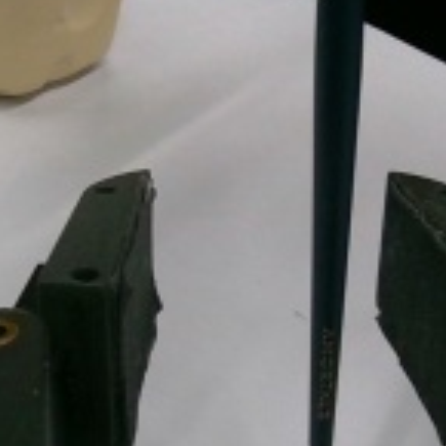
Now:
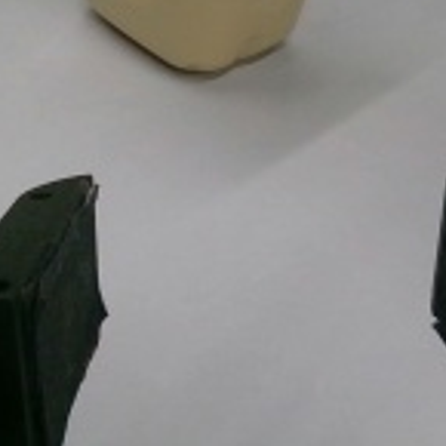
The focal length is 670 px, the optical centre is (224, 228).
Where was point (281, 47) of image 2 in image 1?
[97, 67]
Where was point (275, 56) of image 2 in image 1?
[91, 77]
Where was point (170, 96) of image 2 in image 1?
out of view
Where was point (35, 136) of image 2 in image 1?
out of view
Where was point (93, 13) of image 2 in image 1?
out of view
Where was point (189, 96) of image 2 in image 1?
out of view
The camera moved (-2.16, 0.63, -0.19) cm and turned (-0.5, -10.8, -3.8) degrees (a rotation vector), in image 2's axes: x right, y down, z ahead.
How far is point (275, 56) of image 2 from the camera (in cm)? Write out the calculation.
Same point in image 1: (91, 77)
Lens distortion: small
Corrected for the turn = (91, 77) rotated by (0.5, 10.8, 3.8) degrees = (229, 69)
Shift in x = 229 - 275 = -46 px
Pixels from centre = 229 - 224 = 5 px
Depth = (focal length · move right - pixels from centre · move ahead) / shift = (670 · (-2.16) - 5 · (-0.19)) / (-46) = (-1447.2 - (-0.95)) / (-46) = -1446.25 / (-46) = 31.4 cm
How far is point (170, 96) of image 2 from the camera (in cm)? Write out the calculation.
Same point in image 1: out of view, so can't triangulate
Depth by eye ≈ 27.9 cm
